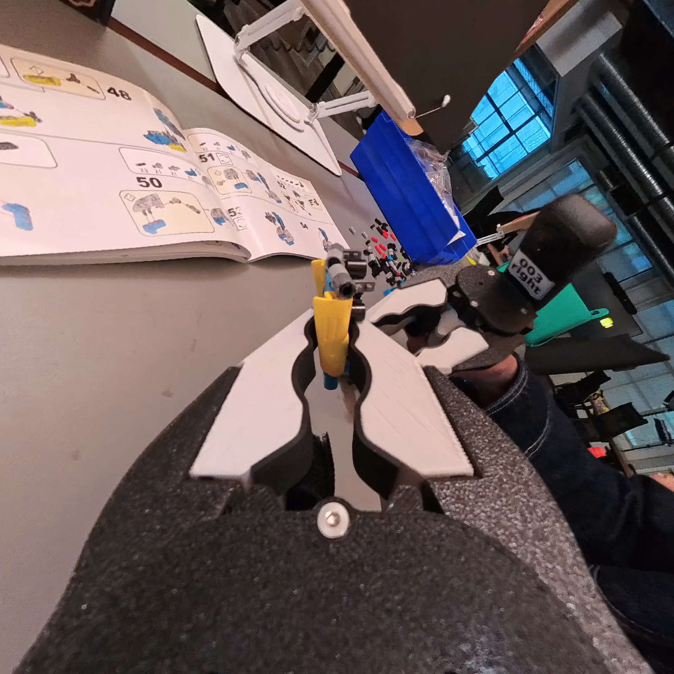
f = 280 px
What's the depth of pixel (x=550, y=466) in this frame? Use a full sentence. From the viewpoint of this photo, pixel (x=550, y=466) is 31.2 centimeters away.
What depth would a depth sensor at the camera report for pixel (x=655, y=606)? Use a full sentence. Seen from the camera, pixel (x=655, y=606) lies at a depth of 24.2 centimeters.
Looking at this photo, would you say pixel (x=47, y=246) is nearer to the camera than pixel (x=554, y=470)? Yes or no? Yes
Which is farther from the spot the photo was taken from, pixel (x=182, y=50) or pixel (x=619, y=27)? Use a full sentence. For pixel (x=182, y=50) versus pixel (x=619, y=27), the deeper object is pixel (x=619, y=27).
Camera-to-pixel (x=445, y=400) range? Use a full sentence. Pixel (x=445, y=400) lies at roughly 8.2 centimeters from the camera.
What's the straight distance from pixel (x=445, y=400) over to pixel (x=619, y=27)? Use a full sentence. From pixel (x=445, y=400) to pixel (x=619, y=27) it is 634.3 centimeters.
